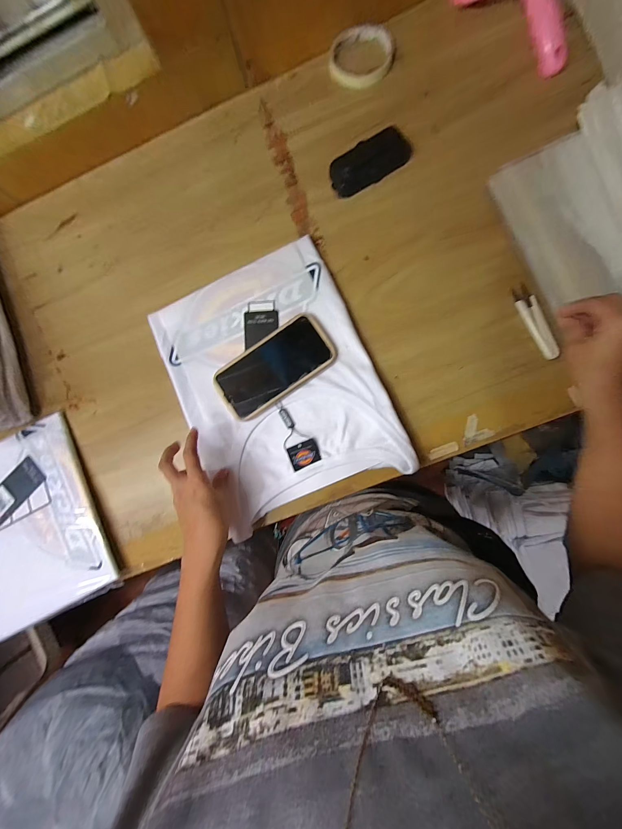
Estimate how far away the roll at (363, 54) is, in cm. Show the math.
Edges: (329, 57), (394, 57)
True size: about 9.3 cm
Size in the image = 394 - 329 = 65 px
Focal length: about 300 px
Depth = focal length * true size / size in the image = 300 * 9.3 / 65 = 42.9 cm
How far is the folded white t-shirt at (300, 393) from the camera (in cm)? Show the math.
Edges: (230, 273), (321, 488)
True size: about 31.4 cm
Size in the image = sqrt((321 - 230)^2 + (488 - 273)^2) = 233 px
Depth = focal length * true size / size in the image = 300 * 31.4 / 233 = 40.4 cm
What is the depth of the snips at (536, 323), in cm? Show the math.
Edges: (520, 286), (556, 359)
True size: about 10.2 cm
Size in the image = sqrt((556 - 520)^2 + (359 - 286)^2) = 81 px
Depth = focal length * true size / size in the image = 300 * 10.2 / 81 = 37.8 cm
